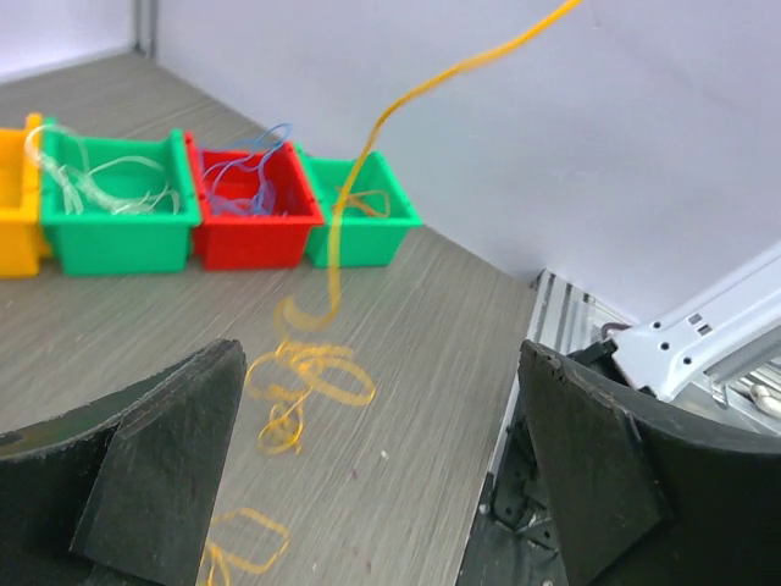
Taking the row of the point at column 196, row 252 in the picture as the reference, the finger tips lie below it.
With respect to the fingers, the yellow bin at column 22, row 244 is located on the left.
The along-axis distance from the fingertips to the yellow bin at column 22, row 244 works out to 20.0 centimetres.
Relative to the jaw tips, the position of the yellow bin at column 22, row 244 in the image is higher.
